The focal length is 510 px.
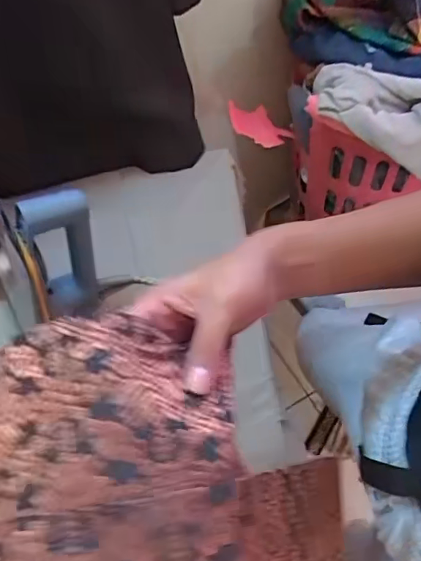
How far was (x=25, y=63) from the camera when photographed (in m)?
0.564

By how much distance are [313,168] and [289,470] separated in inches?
21.74

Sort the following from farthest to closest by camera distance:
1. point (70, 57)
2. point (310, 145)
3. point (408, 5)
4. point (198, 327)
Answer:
point (310, 145) → point (408, 5) → point (70, 57) → point (198, 327)

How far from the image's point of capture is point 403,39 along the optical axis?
64.7 centimetres

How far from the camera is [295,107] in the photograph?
2.407 ft

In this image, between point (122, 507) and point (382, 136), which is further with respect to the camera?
point (382, 136)

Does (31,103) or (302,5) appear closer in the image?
(31,103)

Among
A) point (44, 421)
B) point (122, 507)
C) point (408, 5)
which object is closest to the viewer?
point (122, 507)

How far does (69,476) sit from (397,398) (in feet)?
0.981

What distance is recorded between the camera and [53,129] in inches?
24.21

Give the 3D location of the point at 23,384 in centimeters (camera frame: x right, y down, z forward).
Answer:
(-10.5, 6.1, 29.3)

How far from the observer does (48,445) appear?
0.267m

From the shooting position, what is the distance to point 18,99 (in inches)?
22.97

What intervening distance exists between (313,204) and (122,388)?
0.606 m

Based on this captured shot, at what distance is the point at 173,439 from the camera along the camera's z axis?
10.25 inches

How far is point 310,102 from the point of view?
64.0 cm

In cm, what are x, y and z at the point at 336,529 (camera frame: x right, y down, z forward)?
(8.6, 17.1, 31.7)

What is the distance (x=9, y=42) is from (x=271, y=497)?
0.491m

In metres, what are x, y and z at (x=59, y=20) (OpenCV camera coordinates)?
(-0.140, -0.242, 0.554)

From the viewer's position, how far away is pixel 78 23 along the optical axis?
0.561 m

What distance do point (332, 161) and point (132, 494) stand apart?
57.5 cm

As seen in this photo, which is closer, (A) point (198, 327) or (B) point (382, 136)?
(A) point (198, 327)

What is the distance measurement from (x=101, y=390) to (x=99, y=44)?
0.428m
